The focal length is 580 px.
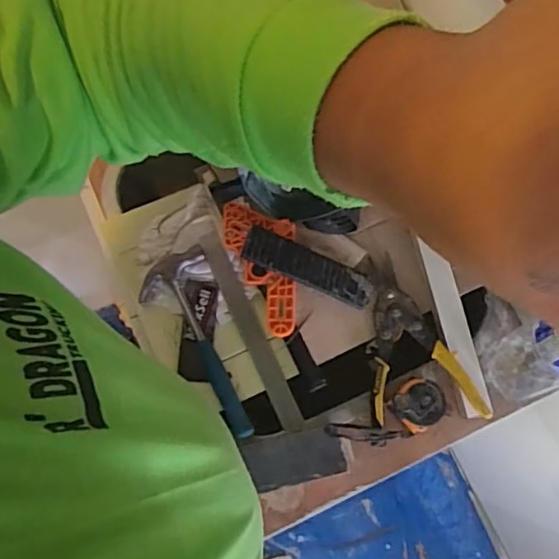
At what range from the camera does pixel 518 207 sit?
0.411 feet

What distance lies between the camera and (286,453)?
699 mm

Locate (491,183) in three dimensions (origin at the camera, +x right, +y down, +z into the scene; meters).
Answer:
(0.048, -0.021, 0.131)

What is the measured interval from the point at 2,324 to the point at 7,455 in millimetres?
57

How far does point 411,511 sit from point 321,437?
0.965m

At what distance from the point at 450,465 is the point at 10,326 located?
1.494m

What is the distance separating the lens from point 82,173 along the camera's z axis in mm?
331

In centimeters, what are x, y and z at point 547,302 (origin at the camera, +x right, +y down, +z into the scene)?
(6.6, 0.6, 14.3)

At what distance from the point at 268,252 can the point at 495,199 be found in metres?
0.598

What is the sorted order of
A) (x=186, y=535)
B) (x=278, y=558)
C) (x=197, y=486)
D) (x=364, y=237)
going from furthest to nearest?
1. (x=278, y=558)
2. (x=364, y=237)
3. (x=197, y=486)
4. (x=186, y=535)

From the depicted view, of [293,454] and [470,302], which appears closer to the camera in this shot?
[293,454]

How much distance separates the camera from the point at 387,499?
1536 millimetres

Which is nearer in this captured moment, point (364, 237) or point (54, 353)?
point (54, 353)

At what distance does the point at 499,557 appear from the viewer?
4.743ft

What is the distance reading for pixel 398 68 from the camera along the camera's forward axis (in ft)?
0.562

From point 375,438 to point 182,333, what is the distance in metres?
0.272

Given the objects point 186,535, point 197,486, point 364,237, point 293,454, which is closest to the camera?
point 186,535

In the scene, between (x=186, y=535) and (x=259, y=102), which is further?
(x=186, y=535)

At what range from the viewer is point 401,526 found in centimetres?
151.0

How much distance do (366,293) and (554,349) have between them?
24.2 cm

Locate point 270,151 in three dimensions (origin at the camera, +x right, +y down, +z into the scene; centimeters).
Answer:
(-0.3, -4.8, 21.7)

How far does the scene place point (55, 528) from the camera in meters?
0.233

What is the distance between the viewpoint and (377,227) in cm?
80.0
